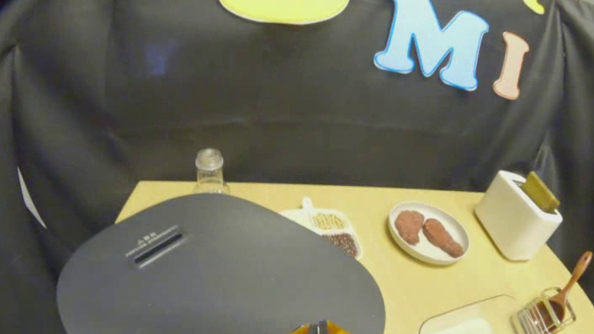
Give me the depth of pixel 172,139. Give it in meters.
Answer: 0.621 m
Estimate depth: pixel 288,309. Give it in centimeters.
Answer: 16.7 cm
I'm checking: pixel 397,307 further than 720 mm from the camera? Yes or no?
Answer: no
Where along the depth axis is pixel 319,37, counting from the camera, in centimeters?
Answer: 56.6 cm
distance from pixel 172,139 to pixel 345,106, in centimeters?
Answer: 44.1 cm
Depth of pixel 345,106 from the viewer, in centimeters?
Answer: 66.1 cm
